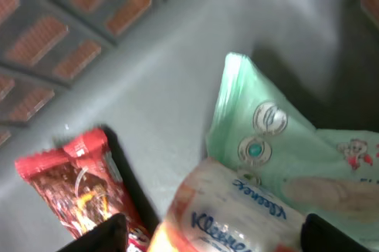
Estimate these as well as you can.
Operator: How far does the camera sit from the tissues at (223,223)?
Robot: Looks like 0.094m.
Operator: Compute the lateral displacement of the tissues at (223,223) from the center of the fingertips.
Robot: From here, 0.005m to the right.
